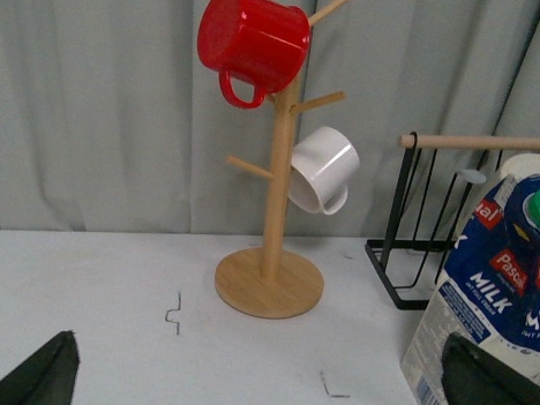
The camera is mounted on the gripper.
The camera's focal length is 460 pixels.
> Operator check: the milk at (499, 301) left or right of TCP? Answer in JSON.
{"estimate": "right"}
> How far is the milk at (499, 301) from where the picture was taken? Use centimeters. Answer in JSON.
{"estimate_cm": 33.4}
